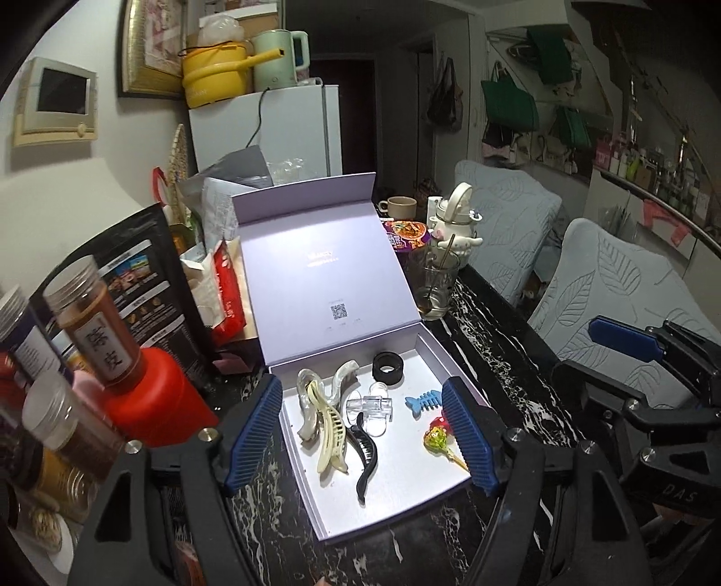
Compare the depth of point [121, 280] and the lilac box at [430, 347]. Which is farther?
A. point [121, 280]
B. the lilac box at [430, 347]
B
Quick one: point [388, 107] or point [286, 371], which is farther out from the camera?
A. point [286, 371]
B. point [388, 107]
B
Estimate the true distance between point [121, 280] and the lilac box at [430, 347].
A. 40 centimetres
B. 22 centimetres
A
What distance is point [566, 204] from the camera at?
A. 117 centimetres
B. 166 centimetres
B
